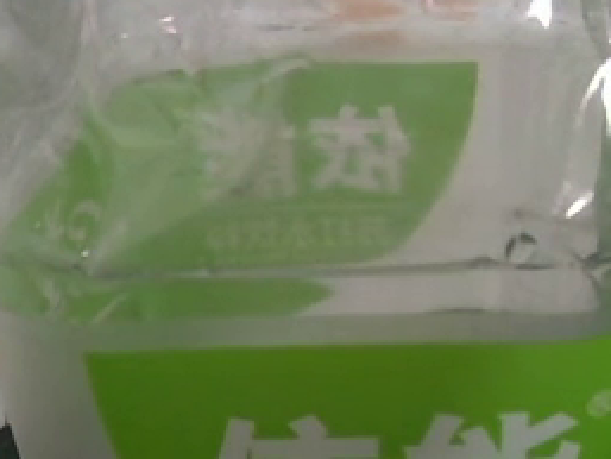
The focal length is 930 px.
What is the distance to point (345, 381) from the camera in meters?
0.061

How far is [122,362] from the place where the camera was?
62 mm

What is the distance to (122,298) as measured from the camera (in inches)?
2.43

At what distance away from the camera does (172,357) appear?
0.061 meters

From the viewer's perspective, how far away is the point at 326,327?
60mm

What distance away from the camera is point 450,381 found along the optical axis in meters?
0.060

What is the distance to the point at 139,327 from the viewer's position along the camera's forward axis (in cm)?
6.2

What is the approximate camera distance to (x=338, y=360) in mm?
60

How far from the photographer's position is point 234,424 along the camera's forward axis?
6.3 cm
